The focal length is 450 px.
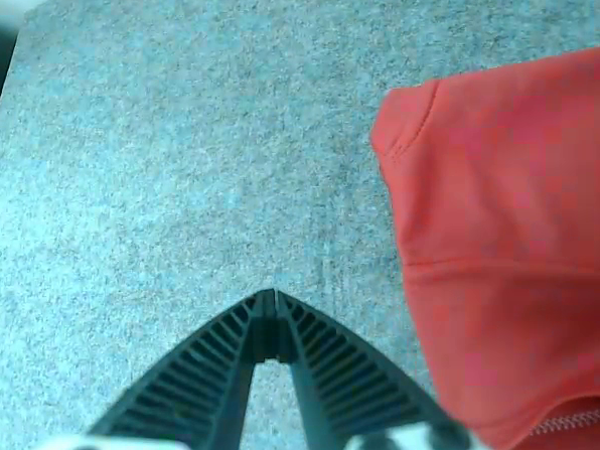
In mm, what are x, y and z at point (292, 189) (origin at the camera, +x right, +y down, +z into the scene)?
(-5, -23, 298)

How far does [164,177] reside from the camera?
0.351m

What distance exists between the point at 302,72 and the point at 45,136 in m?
0.266

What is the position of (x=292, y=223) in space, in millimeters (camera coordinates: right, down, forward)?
(-5, -1, 291)

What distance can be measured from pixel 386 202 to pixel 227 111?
5.92 inches

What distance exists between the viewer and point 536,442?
0.656 ft

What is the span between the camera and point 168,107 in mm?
374

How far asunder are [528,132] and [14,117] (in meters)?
0.473

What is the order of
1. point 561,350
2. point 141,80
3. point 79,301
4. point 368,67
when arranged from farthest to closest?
point 141,80 → point 79,301 → point 368,67 → point 561,350

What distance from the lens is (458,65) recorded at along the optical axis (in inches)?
10.97

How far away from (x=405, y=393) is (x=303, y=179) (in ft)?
0.714

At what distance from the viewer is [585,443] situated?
0.194 metres

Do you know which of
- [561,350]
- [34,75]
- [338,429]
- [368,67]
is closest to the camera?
[338,429]

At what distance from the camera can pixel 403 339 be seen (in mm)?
241

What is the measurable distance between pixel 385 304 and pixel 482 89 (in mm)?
127

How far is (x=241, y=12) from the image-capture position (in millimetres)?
375

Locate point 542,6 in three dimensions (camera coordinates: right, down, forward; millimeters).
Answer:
(143, -129, 268)

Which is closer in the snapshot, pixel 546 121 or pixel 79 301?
pixel 546 121

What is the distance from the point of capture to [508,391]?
206 millimetres

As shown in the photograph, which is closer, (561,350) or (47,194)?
(561,350)

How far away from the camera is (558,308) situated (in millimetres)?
209

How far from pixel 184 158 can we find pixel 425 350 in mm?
225

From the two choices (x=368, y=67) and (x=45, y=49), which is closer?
(x=368, y=67)
